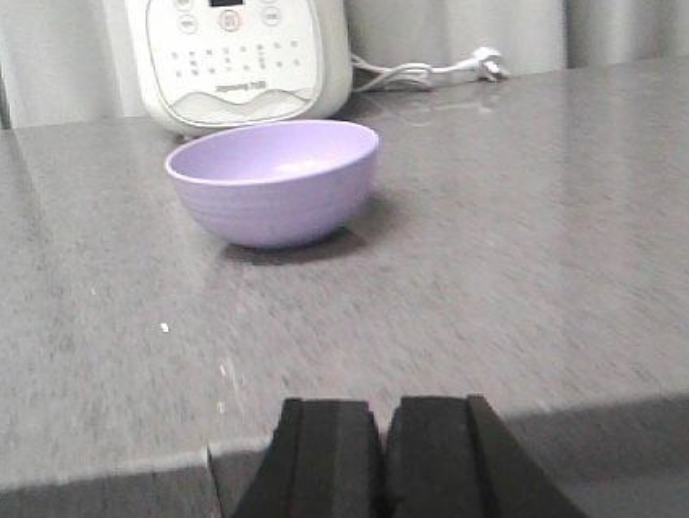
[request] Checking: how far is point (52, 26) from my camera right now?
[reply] 0.887 m
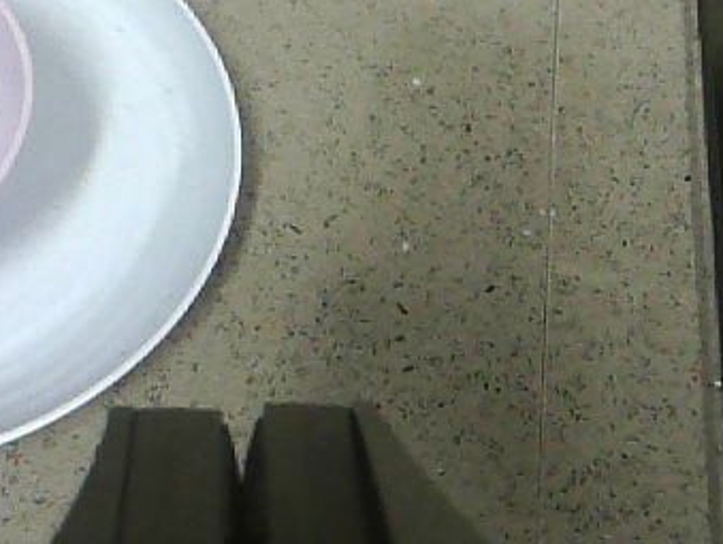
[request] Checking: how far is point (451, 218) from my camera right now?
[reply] 0.382 m
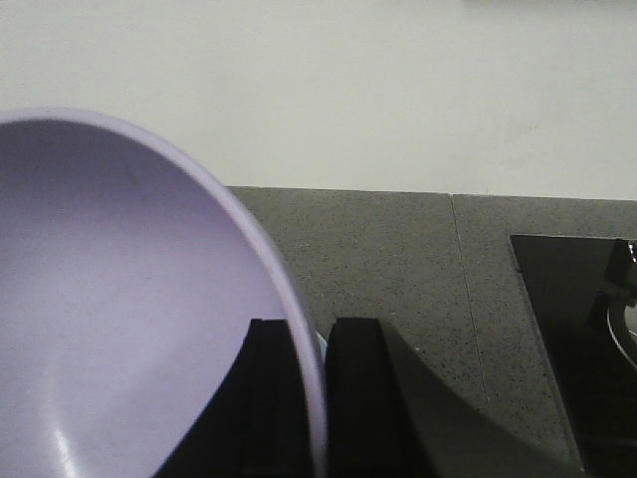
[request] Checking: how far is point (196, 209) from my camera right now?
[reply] 0.136 m
